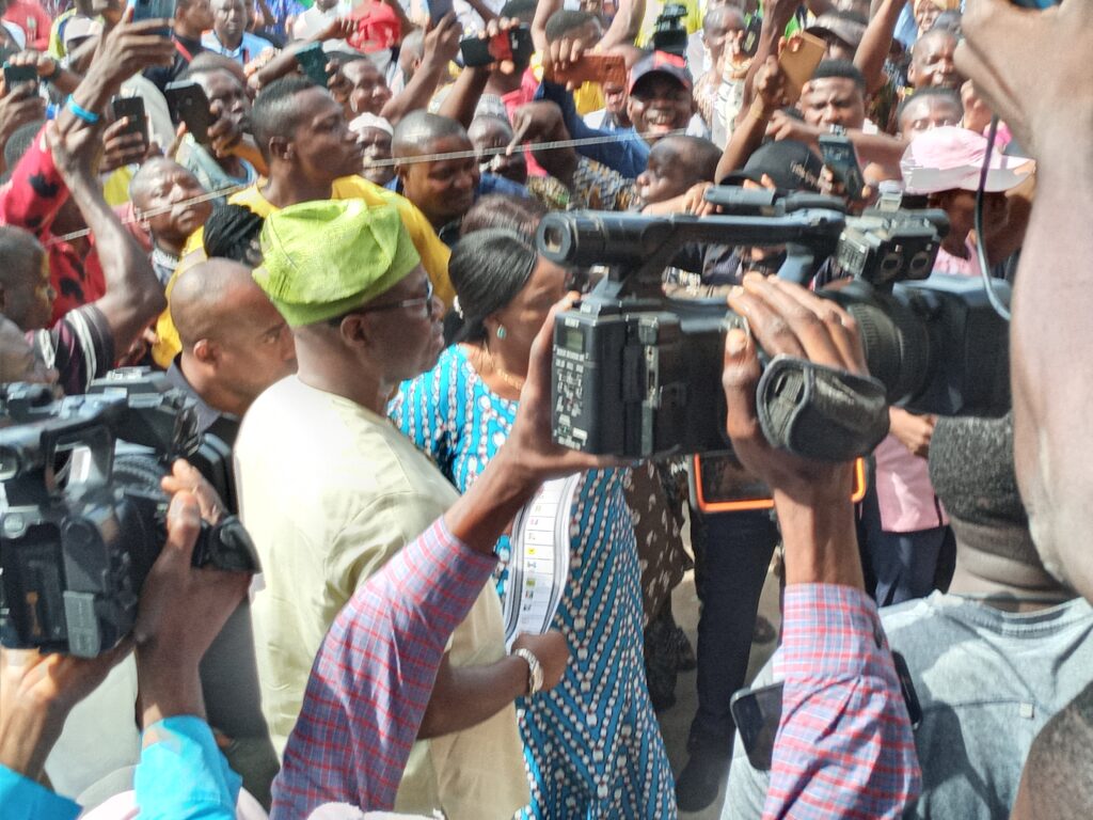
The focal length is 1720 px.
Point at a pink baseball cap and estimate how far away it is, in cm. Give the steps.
Position in the image: (959, 163)
Opposite edges: (901, 160), (1035, 169)
Size in the image = sqrt((1035 - 901)**2 + (169 - 160)**2) = 134 px
Actual size ~ 23.7 cm
Depth = focal length * actual size / size in the image = 1720 * 23.7 / 134 = 304.2 cm
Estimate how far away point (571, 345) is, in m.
1.77
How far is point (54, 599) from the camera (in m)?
1.76
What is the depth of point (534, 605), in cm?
246.8
